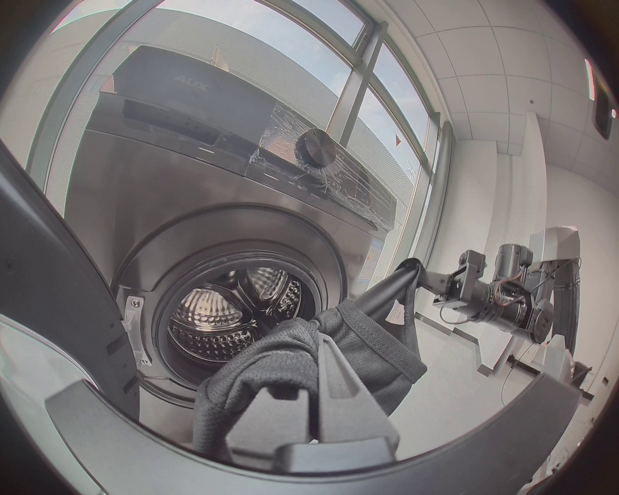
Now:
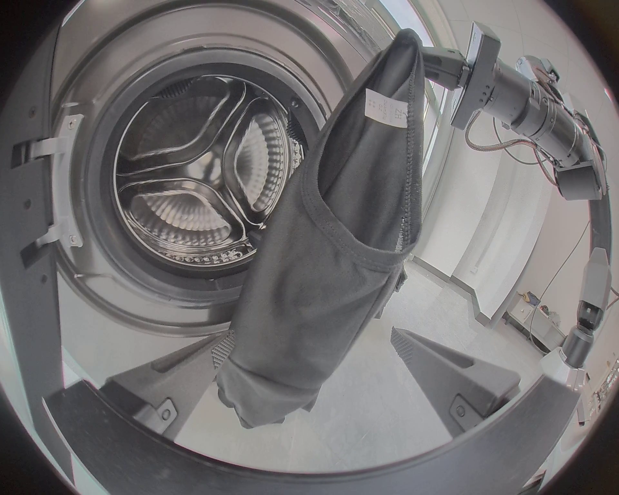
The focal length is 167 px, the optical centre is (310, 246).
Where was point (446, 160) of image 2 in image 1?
[441, 217]
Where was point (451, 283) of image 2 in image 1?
[455, 335]
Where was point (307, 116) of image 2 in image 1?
[301, 279]
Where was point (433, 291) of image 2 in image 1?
[434, 348]
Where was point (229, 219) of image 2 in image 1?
[241, 308]
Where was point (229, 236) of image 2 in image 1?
[240, 319]
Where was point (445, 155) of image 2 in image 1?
[440, 213]
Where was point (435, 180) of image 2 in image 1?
[431, 238]
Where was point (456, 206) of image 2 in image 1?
[454, 260]
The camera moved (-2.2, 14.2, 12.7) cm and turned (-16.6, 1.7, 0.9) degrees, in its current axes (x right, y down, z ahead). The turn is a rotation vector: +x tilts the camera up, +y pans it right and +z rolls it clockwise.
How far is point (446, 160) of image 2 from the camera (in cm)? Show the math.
In image 1: (441, 217)
Lens distortion: too large to triangulate
Depth by eye ≈ 158.4 cm
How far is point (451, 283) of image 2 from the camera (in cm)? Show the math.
In image 1: (455, 335)
Lens distortion: too large to triangulate
Depth by eye ≈ 191.1 cm
